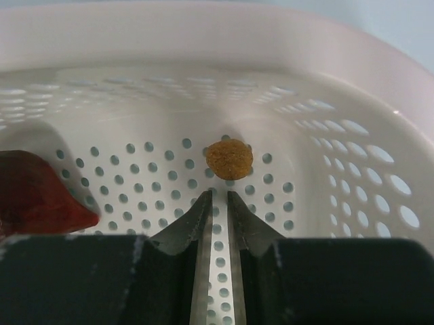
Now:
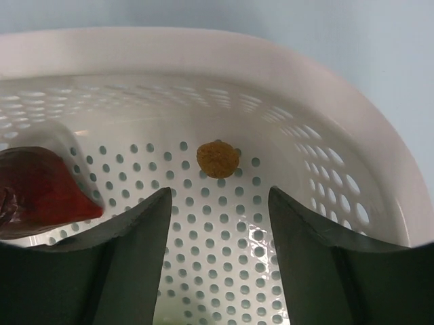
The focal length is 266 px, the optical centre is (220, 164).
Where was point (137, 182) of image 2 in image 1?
[136, 185]
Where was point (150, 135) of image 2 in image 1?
[148, 133]
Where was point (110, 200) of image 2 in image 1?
[106, 205]
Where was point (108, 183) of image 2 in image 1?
[102, 187]
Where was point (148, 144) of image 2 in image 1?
[146, 143]
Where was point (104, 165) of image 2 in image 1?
[97, 168]
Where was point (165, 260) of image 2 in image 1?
hidden
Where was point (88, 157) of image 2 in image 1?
[78, 160]
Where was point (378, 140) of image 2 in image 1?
out of view
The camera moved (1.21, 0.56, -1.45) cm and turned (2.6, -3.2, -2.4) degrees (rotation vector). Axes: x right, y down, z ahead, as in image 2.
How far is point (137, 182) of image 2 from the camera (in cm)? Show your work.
Same point in image 1: (136, 185)
Lens distortion: small
Corrected for the turn = (136, 185) rotated by (-2.6, 3.2, 2.4) degrees = (151, 194)
Parallax in x = 151 - 137 = 14 px
Pixels from centre = 151 - 220 = -69 px
Depth = (focal length * move right - pixels from centre * move ahead) / parallax = (266 * 1.21 - (-69) * (-1.45)) / 14 = (321.86 - 100.05) / 14 = 221.81 / 14 = 15.8 cm
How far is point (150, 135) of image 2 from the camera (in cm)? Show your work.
Same point in image 1: (148, 133)
Lens distortion: small
Corrected for the turn = (148, 133) rotated by (-2.6, 3.2, 2.4) degrees = (165, 143)
Parallax in x = 165 - 150 = 15 px
Pixels from centre = 165 - 220 = -55 px
Depth = (focal length * move right - pixels from centre * move ahead) / parallax = (266 * 1.21 - (-55) * (-1.45)) / 15 = (321.86 - 79.75) / 15 = 242.11 / 15 = 16.1 cm
